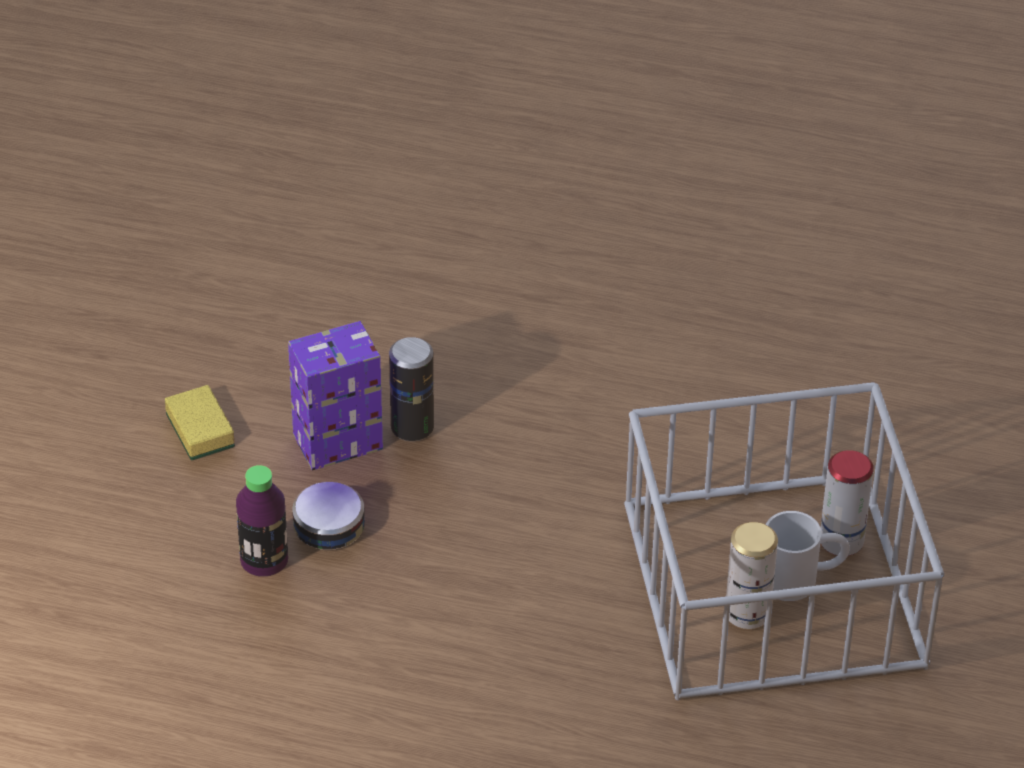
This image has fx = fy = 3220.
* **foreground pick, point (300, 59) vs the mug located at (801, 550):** the mug located at (801, 550)
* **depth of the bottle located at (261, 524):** 12 ft
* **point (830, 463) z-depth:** 12 ft
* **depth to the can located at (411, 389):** 13 ft
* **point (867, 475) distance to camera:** 12 ft
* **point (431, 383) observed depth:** 13 ft
